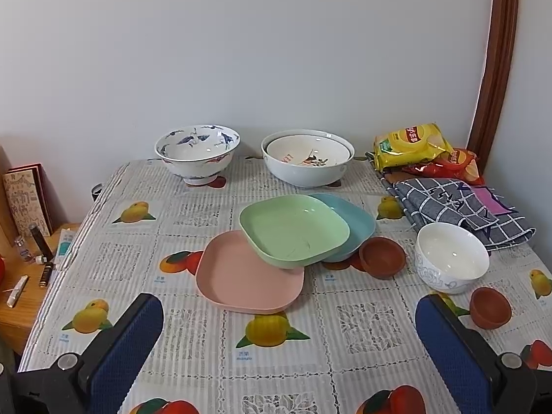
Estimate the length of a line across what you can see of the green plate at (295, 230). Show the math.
Real size ≈ 14.4 cm
Edges: (248, 242), (343, 218)
Size in the image = √((343 − 248)² + (242 − 218)²) = 98 px
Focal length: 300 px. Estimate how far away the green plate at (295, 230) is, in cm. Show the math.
Distance = focal length × real size / size in the image = 300 × 14.4 / 98 = 44.1 cm
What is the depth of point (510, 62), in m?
0.59
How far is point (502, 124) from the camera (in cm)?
67.5
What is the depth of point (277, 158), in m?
0.67
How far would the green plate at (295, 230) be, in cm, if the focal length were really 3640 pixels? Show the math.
Distance = focal length × real size / size in the image = 3640 × 14.4 / 98 = 534.9 cm
